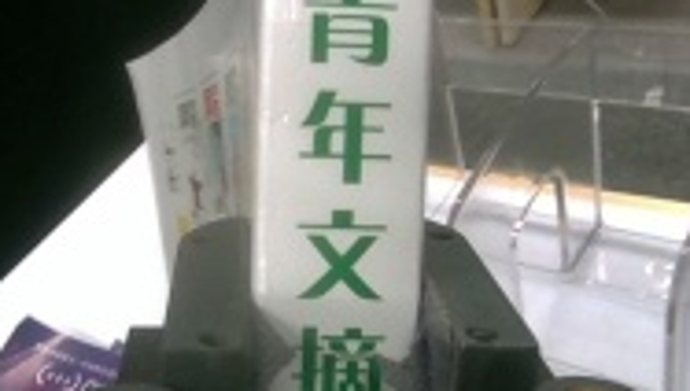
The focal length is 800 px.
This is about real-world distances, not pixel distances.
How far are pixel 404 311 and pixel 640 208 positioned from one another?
0.39 metres

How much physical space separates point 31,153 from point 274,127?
1519 mm

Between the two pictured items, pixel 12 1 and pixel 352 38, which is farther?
pixel 12 1

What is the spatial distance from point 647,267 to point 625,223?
3.6 centimetres

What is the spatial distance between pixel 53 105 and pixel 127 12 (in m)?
0.26

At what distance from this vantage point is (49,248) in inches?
22.21

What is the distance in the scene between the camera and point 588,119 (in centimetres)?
41.4

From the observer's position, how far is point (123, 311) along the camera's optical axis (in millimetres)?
494

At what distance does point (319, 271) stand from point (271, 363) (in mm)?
12

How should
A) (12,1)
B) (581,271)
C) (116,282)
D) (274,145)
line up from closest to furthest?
(274,145) → (581,271) → (116,282) → (12,1)

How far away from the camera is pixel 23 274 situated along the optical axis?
0.55m

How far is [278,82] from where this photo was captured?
3.57 inches

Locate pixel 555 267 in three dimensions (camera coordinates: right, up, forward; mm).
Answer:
(109, -39, 439)

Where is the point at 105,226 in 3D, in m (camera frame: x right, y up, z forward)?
(-0.175, -0.023, 0.568)

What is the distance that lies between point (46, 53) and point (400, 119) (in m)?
1.52

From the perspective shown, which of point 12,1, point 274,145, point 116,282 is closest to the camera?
point 274,145

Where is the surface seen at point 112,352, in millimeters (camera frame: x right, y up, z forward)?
(-132, -89, 439)

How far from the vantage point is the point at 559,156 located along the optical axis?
43.7 cm

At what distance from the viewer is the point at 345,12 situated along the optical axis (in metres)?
0.09

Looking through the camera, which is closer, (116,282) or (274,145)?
(274,145)

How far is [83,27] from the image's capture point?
1541 mm

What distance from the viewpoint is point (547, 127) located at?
1.397ft
